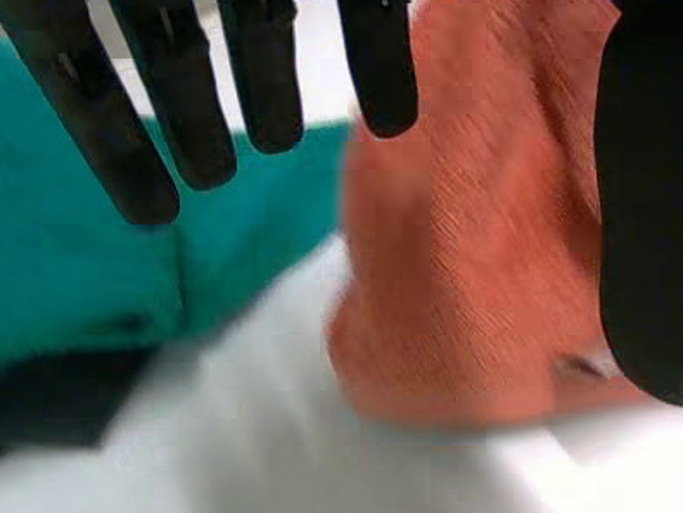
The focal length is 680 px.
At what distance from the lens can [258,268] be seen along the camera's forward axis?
317 millimetres

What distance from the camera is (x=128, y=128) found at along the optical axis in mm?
110

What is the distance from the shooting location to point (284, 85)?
0.128 metres

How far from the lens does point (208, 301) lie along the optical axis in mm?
309

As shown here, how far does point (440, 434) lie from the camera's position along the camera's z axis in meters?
0.229

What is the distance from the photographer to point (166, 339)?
306 millimetres

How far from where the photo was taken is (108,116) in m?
0.107

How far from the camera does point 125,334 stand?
303 mm
